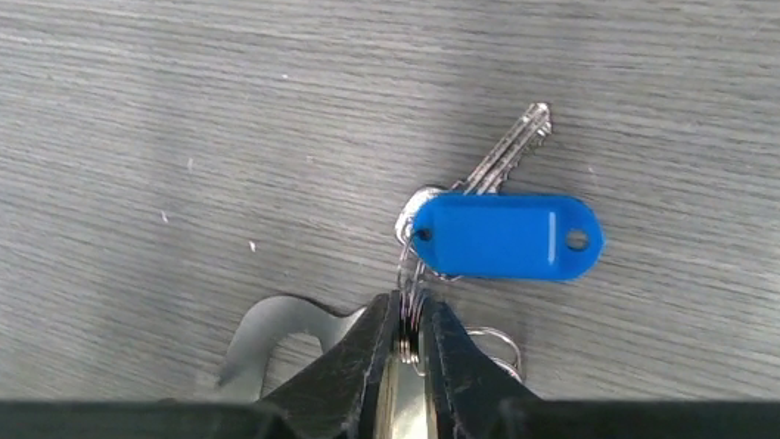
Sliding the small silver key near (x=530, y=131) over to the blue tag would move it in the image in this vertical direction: down.
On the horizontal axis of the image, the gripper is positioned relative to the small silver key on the left.
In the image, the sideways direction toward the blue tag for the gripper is right.
